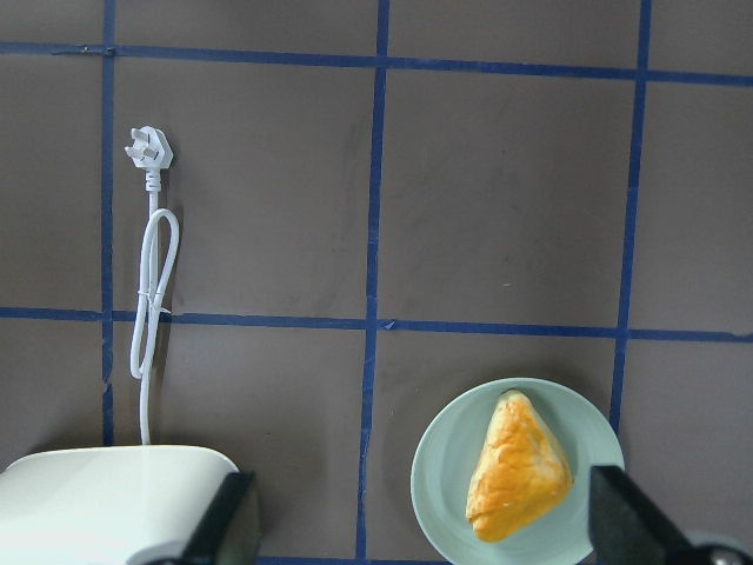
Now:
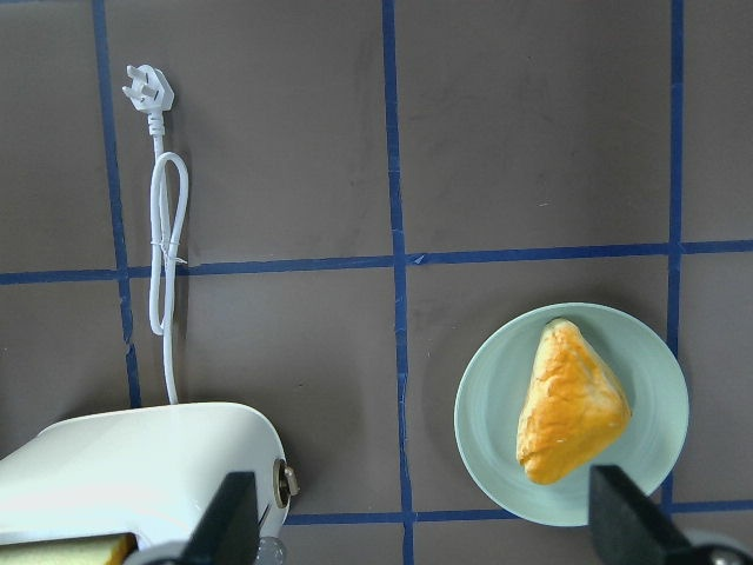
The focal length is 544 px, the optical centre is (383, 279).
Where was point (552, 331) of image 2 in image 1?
[506, 402]
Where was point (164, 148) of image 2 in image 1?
[158, 204]
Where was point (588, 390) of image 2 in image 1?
[535, 459]
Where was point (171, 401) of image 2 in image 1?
[143, 442]
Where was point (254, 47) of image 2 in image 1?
[252, 119]
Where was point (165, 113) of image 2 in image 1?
[162, 171]
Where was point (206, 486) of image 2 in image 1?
[173, 536]
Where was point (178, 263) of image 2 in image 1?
[162, 312]
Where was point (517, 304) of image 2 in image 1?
[476, 373]
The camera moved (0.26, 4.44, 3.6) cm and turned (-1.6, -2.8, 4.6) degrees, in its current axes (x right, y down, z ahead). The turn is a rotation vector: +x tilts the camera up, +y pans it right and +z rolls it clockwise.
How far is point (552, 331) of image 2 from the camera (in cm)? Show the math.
In image 1: (506, 402)
Lens distortion: small
Corrected for the turn = (506, 402) rotated by (1.6, 2.8, -4.6) degrees = (542, 376)
Parallax in y = 376 − 331 = 45 px
Pixels from centre = 376 − 279 = 97 px
Depth = (focal length × move down − pixels from centre × move ahead) ÷ parallax = (544 × 4.44 − 97 × 3.6) ÷ 45 = (2415.36 − 349.2) ÷ 45 = 2066.16 ÷ 45 = 45.9 cm
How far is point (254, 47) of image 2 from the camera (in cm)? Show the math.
In image 1: (252, 119)
Lens distortion: small
Corrected for the turn = (252, 119) rotated by (1.6, 2.8, -4.6) degrees = (266, 114)
Parallax in y = 114 − 47 = 67 px
Pixels from centre = 114 − 279 = -165 px
Depth = (focal length × move down − pixels from centre × move ahead) ÷ parallax = (544 × 4.44 − (-165) × 3.6) ÷ 67 = (2415.36 − (-594)) ÷ 67 = 3009.36 ÷ 67 = 44.9 cm
